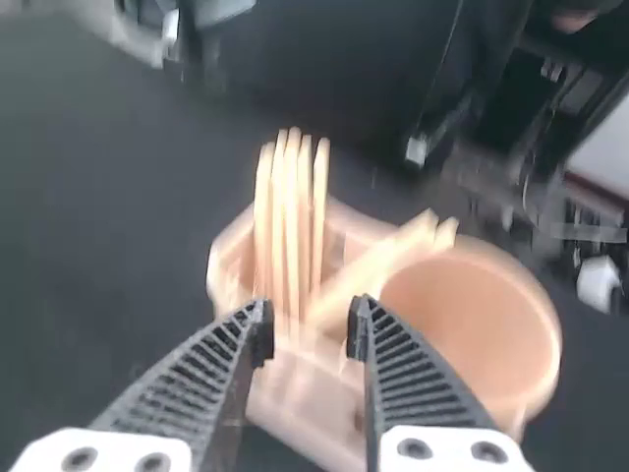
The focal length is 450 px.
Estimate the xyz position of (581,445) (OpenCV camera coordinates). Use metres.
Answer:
(0.203, 0.161, 0.332)

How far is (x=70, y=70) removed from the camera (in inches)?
17.39

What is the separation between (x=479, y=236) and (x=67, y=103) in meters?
0.405

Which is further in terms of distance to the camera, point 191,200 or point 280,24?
point 280,24

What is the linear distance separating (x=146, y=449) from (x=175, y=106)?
0.414 m

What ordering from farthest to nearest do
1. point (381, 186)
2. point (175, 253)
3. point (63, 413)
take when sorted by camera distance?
1. point (381, 186)
2. point (175, 253)
3. point (63, 413)

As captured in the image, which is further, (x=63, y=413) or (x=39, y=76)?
(x=39, y=76)

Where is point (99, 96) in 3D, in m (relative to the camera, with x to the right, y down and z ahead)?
(-0.200, -0.127, 0.430)

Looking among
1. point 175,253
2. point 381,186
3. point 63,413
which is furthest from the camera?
point 381,186

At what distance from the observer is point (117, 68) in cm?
45.4

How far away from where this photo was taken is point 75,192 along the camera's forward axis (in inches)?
14.65

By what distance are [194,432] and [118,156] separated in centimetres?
36.4

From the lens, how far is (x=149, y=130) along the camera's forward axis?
16.52 inches

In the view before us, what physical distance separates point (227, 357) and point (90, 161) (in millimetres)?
346

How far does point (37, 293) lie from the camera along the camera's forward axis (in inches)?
12.72

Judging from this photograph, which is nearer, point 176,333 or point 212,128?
point 176,333

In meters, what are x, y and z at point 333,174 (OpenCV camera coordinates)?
(0.024, -0.053, 0.427)

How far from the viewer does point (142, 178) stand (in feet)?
1.280

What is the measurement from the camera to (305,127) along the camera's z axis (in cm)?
45.8

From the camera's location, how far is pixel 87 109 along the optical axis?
1.377ft

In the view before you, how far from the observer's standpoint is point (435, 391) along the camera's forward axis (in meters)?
0.090

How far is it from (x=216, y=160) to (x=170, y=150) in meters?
0.042

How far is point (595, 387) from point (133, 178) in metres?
0.421
